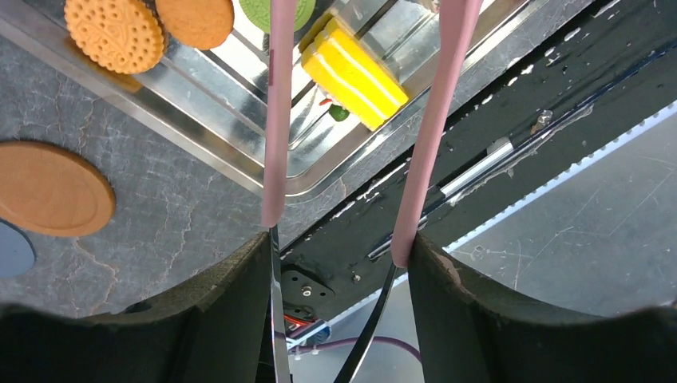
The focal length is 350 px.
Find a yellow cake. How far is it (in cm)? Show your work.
Location: (337, 63)
Endpoints: (314, 39), (391, 116)
Size in pixels = sqrt((391 - 314)**2 + (116 - 39)**2) = 109 px
True size ~ 6.7 cm
Distance = focal length * true size / size in pixels = 350 * 6.7 / 109 = 21.5 cm
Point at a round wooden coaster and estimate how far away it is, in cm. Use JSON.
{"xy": [57, 197], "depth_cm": 26.4}
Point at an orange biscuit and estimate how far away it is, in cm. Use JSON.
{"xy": [113, 25], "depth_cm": 19.0}
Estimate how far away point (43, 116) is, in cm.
23.0
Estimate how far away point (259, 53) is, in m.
0.220
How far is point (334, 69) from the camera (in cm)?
20.5
